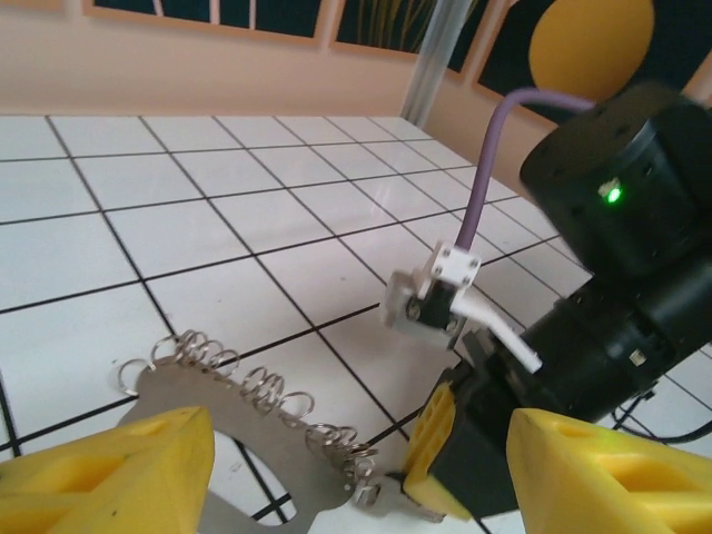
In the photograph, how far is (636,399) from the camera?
0.381 metres

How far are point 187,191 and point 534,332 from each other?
1.209 feet

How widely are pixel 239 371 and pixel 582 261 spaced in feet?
0.735

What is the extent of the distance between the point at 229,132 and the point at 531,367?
517mm

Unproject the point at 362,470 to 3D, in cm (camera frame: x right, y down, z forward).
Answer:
(0.5, 12.5, 27.3)

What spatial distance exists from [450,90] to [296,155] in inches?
16.42

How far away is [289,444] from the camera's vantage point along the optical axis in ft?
0.894

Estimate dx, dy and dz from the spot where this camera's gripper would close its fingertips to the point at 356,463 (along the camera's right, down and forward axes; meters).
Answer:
(0.000, 0.088, 0.182)

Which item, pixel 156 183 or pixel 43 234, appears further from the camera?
pixel 156 183

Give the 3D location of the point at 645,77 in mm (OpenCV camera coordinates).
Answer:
(414, -273, 618)

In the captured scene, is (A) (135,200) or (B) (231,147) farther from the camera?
(B) (231,147)

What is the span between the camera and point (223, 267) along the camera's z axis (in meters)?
0.382

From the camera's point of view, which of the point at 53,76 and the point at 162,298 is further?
the point at 53,76

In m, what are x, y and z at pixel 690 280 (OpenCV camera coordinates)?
(0.151, 0.005, 0.196)

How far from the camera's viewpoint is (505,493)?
0.220 metres

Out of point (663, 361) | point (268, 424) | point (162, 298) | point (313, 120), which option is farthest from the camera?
point (313, 120)

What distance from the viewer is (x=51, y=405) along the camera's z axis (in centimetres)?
25.0

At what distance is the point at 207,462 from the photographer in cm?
9.2

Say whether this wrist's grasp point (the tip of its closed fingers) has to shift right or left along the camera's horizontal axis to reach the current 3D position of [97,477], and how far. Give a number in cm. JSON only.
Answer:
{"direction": "left", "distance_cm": 4.5}

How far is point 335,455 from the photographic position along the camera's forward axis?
0.904 feet

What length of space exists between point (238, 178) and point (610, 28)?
1.905 ft

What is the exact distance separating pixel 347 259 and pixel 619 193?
292 millimetres

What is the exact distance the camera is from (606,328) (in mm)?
207

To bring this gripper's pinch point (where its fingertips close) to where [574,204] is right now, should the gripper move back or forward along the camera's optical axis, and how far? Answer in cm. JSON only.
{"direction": "forward", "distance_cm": 9.0}

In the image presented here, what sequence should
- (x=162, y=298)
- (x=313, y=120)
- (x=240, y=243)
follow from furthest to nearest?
(x=313, y=120), (x=240, y=243), (x=162, y=298)

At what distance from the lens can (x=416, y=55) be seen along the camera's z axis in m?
0.840

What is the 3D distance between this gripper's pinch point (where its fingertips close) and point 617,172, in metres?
0.148
